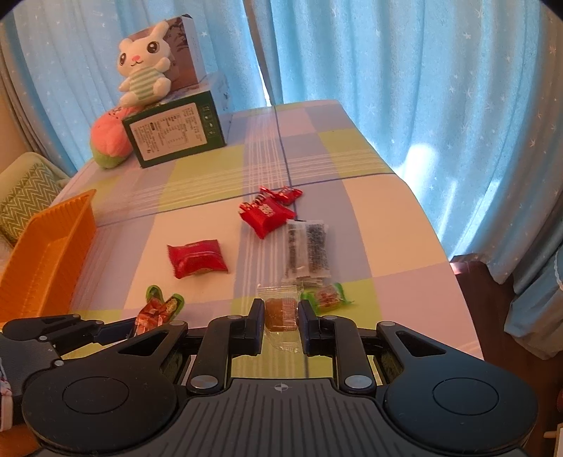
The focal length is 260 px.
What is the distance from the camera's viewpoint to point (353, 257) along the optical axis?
0.950ft

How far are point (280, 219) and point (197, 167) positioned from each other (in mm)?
243

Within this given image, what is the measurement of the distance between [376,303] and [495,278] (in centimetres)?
122.0

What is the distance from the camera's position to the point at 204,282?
0.972 ft

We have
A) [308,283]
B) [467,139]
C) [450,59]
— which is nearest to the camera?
[308,283]

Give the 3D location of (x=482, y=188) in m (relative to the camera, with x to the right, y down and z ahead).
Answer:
(0.687, -0.189, 0.692)

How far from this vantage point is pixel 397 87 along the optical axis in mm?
589

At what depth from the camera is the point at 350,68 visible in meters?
0.597

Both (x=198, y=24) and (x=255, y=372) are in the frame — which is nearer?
(x=255, y=372)

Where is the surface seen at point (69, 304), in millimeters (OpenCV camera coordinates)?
(-314, 90, 291)

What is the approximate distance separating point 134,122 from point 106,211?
19.1cm

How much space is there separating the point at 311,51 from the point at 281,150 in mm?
408

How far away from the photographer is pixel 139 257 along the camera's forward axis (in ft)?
1.114

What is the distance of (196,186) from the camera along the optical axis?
423 millimetres

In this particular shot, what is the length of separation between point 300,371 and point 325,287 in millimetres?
85

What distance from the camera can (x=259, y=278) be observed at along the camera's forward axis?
0.291 metres

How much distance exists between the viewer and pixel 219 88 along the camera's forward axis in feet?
1.649

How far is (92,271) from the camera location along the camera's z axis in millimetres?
335

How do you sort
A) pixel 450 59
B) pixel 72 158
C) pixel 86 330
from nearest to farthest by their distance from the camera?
pixel 86 330
pixel 450 59
pixel 72 158

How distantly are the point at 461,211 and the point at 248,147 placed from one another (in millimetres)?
792

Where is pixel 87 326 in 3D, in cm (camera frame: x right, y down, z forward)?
(-17.2, 7.3, 17.9)

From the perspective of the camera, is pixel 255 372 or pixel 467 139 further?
pixel 467 139

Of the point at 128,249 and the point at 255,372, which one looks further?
the point at 128,249
